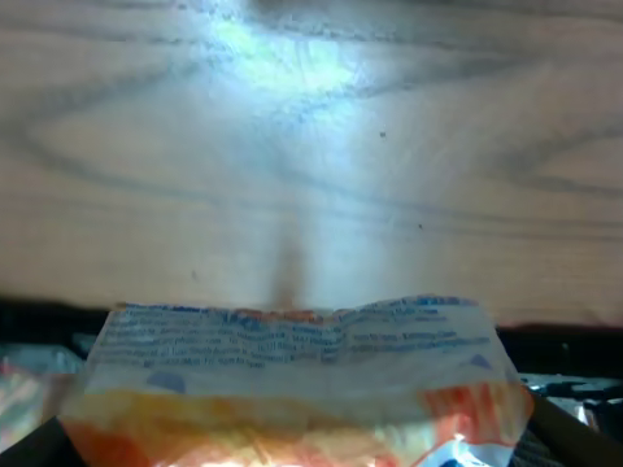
Camera distance of the point at (x=288, y=230), in inches? Roughly is fine.

8 inches.

Camera distance of the point at (x=392, y=280), in inches? Roughly is fine.

9 inches.

Camera distance of the point at (x=579, y=345), in inches? Roughly is fine.

12 inches.

